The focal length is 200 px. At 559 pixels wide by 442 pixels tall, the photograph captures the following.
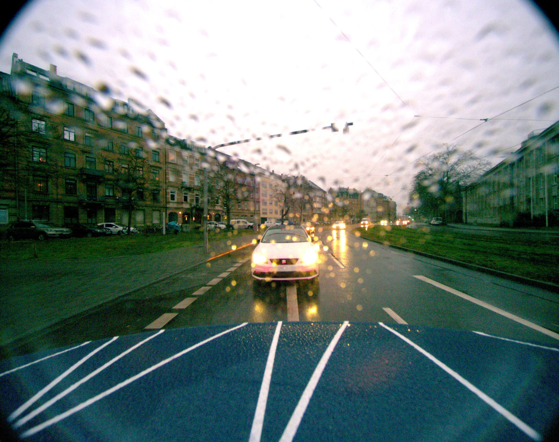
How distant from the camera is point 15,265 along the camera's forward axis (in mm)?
7329

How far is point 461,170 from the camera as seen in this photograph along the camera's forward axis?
42863 millimetres

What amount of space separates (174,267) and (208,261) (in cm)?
142

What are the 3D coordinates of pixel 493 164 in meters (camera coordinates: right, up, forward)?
(40.12, 10.97, 37.00)

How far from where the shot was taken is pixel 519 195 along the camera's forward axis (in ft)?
110

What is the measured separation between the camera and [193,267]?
7.73 meters

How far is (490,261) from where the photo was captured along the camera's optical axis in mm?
6787

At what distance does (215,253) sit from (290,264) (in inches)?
263

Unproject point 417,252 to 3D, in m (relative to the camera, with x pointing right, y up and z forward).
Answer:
(6.12, -1.29, 8.76)

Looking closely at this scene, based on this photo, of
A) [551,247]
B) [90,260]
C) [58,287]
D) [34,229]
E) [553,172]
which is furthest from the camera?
[553,172]

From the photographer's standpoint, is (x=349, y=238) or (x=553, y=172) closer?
(x=349, y=238)

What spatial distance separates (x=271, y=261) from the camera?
4.76 metres

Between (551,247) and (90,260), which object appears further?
(551,247)

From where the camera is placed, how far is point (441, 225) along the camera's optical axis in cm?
3971

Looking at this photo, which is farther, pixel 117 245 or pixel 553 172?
pixel 553 172

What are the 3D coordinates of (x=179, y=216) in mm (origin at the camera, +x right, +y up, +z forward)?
(-19486, 1340, 37793)

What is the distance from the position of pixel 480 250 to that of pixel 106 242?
921 inches

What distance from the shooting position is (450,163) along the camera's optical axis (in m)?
40.0

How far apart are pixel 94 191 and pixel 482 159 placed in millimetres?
68084

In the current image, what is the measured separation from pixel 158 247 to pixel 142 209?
25.7 meters

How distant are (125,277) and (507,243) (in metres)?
18.9

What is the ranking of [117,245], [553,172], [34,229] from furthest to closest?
[553,172], [34,229], [117,245]

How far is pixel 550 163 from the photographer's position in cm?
2533
